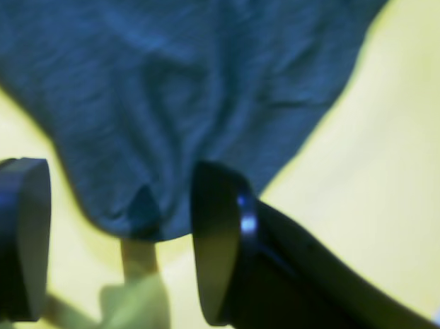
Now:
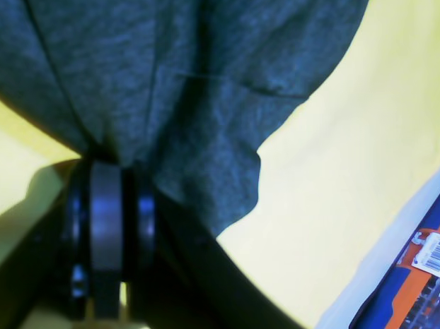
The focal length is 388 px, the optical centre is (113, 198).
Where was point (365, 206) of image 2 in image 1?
out of view
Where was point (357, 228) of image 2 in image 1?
out of view
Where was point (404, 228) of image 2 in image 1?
out of view
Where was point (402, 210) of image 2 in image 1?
out of view
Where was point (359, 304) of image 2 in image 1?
out of view
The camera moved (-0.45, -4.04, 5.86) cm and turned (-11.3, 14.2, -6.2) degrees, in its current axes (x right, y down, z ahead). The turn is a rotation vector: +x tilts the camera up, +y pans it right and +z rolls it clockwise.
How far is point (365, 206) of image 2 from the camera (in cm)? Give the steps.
Match in image 1: out of view, so can't triangulate
Depth: about 24.5 cm
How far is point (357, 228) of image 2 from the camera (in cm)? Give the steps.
Match in image 1: out of view, so can't triangulate
Depth: about 25.1 cm
